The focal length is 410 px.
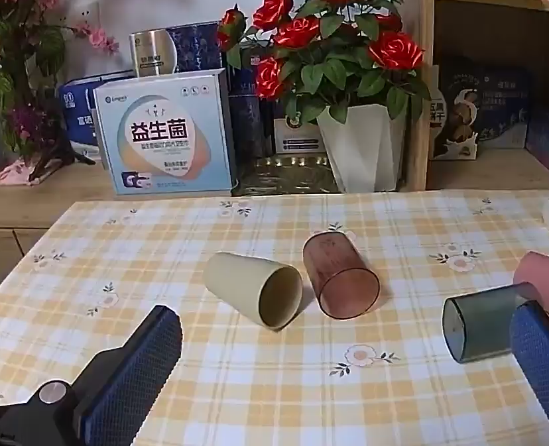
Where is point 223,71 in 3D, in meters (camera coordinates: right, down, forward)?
(-0.106, -0.291, 0.757)

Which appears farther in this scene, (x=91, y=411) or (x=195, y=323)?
(x=195, y=323)

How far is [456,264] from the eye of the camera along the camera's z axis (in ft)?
1.651

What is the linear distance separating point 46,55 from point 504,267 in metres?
1.182

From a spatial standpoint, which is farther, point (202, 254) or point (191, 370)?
point (202, 254)

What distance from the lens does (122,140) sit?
0.794 metres

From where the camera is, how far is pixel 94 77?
97.5 cm

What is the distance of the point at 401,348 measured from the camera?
397 mm

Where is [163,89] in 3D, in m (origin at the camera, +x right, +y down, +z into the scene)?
(-0.220, -0.249, 0.734)

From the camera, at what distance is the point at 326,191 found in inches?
30.71

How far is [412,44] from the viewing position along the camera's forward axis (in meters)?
0.522

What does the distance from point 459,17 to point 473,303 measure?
0.773 m

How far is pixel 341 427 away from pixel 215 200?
0.487 metres

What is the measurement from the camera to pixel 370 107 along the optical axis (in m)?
0.616

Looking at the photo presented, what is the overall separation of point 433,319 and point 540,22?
0.847 metres

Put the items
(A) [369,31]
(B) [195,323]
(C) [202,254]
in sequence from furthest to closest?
1. (C) [202,254]
2. (A) [369,31]
3. (B) [195,323]

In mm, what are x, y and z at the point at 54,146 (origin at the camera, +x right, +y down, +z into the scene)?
(-629, -196, 1020)

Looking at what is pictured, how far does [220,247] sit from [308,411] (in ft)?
1.005

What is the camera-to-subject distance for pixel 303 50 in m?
0.552

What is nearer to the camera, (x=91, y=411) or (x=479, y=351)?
(x=91, y=411)

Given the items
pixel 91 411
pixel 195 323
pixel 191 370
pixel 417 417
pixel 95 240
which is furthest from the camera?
pixel 95 240

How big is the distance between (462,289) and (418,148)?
280 millimetres

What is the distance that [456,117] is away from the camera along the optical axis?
80.4 centimetres
